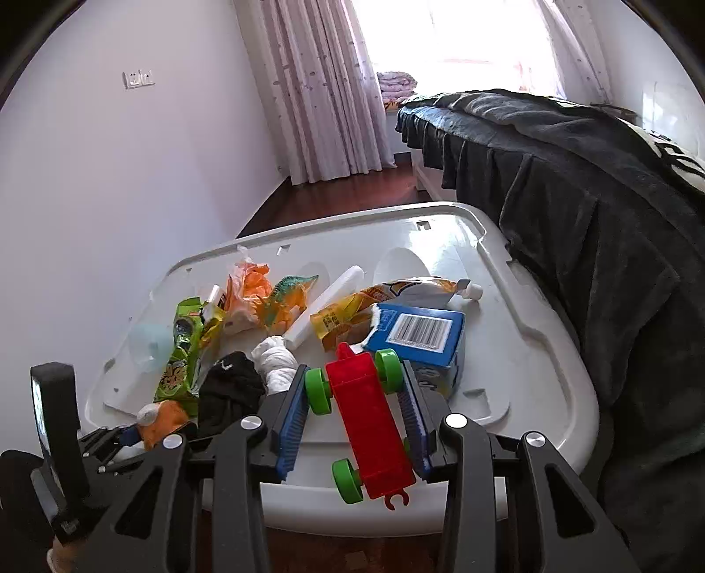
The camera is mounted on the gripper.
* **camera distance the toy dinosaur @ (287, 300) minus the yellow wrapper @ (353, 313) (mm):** 53
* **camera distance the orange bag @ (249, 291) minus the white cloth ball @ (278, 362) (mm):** 79
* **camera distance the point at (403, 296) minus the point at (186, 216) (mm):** -632
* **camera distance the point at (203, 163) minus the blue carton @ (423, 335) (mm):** 758
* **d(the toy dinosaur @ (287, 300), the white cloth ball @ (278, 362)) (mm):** 79
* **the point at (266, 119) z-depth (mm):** 1552
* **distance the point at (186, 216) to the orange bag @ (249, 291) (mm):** 839
